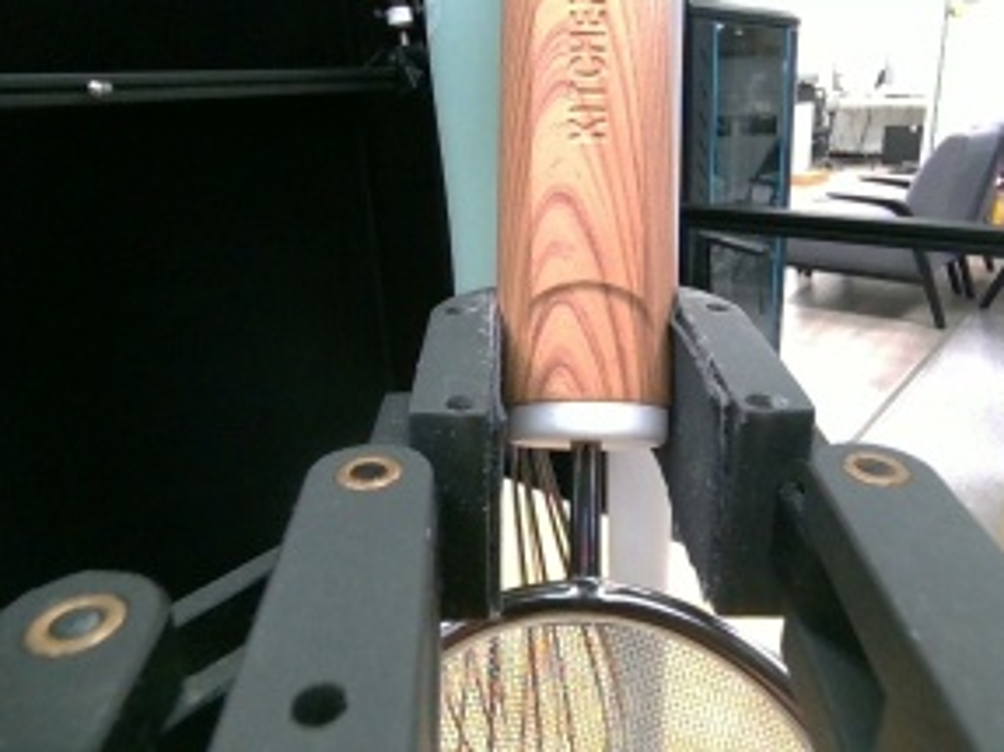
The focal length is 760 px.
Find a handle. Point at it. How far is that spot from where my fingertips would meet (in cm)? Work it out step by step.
Where the fingertips would meet: pixel (596, 390), depth ≈ 11.2 cm
Handle: pixel (589, 176), depth ≈ 10.1 cm
Forward = object depth - fingertip depth = 10.1 - 11.2 = -1.1 cm
Right of the fingertips ≈ -0.2 cm
Down from the fingertips ≈ -2.9 cm
Total distance = sqrt(forward^2 + right^2 + down^2) = sqrt((-1.1)^2 + (-0.2)^2 + (-2.9)^2) = 3.1 cm
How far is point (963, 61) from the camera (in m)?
3.814
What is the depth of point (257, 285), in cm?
123.5
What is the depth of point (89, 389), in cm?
108.2
